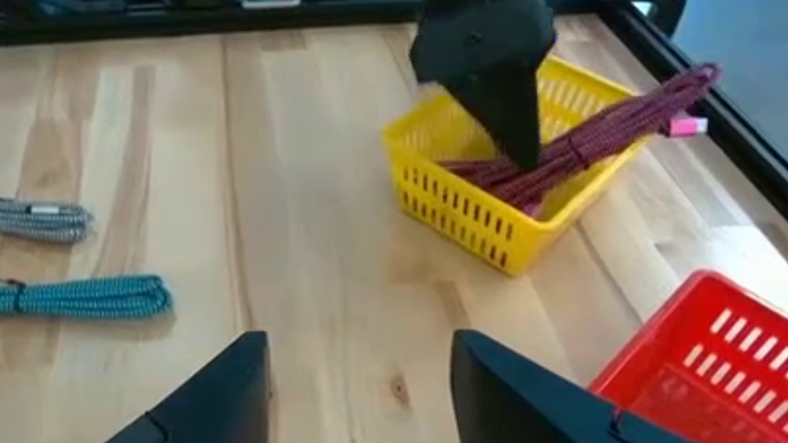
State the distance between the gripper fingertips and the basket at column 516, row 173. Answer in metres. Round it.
0.28 meters

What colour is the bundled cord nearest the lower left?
Teal, with lighter flecks.

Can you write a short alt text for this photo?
Bundled cords and plastic baskets on a wooden tabletop, with a dark gripper reaching over one of the baskets.

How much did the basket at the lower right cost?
I can't tell from the photo.

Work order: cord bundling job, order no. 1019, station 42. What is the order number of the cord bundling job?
1019

